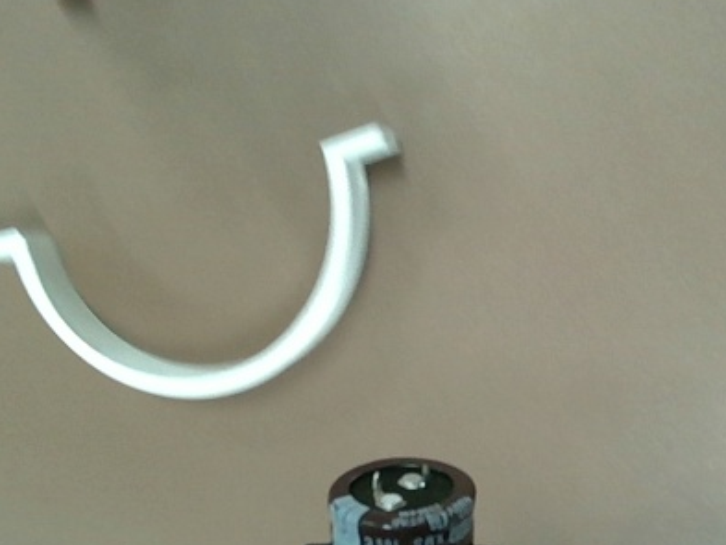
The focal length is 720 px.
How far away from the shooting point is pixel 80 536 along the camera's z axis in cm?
38.0

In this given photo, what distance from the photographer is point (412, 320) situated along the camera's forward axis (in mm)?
322

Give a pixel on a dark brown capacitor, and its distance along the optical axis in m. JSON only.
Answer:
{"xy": [403, 536], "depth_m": 0.130}

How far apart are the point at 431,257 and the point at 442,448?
8.8 cm

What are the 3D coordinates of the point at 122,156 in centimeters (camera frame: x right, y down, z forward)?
(-10.9, -5.2, 35.0)

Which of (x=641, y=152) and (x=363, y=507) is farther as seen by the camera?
(x=641, y=152)

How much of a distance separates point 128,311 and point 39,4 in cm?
14.3

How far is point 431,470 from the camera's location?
14.9 cm

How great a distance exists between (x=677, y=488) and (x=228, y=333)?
0.218 m

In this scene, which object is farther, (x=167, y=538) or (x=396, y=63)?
(x=167, y=538)

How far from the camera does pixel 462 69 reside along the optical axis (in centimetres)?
30.6

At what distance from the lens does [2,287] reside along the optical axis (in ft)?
1.232

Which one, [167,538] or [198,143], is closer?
[198,143]

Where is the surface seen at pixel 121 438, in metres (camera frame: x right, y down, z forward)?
(-0.120, 0.084, 0.367)

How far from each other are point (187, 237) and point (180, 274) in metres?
0.018

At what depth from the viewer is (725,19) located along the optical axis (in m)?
0.276

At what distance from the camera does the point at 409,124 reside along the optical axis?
1.029ft

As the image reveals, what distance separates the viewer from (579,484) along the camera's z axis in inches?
12.13

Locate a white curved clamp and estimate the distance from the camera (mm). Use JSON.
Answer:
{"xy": [202, 374], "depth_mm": 334}
